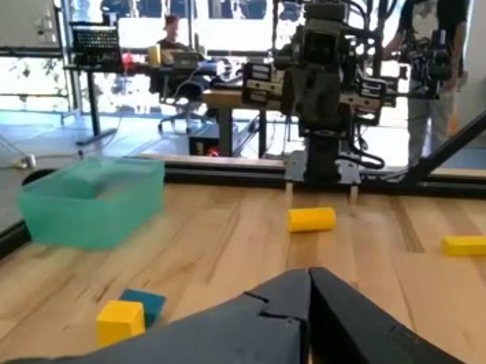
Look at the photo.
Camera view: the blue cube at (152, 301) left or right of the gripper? left
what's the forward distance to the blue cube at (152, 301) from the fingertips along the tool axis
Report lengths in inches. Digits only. 9.8
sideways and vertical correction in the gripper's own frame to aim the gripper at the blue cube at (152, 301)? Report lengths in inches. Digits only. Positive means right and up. (-4.4, -6.2)
